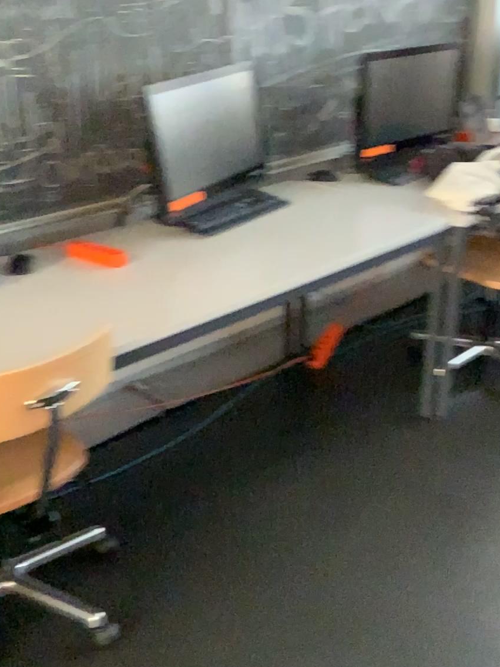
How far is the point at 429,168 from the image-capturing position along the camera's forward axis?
3.34 meters

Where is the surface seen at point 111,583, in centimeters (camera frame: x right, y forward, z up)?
(-36, 246, -64)

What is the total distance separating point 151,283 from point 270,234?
52 centimetres

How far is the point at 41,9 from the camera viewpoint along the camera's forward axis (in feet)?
8.45

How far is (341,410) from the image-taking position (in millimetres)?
3322

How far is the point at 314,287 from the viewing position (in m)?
2.57

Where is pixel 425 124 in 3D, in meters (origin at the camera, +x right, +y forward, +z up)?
(0.66, 3.52, 0.79)

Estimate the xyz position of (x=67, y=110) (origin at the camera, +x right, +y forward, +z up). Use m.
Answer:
(-0.53, 2.74, 0.65)

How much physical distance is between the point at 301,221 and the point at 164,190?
452 mm

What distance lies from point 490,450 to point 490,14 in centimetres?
204

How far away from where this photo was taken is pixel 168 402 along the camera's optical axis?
3382 millimetres

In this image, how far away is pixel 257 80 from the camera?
3236mm

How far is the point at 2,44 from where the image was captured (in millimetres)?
2524

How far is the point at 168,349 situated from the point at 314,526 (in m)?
0.80

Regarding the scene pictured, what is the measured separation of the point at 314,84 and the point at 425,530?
171cm

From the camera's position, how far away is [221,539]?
264cm

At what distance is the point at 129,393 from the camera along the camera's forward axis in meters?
3.39
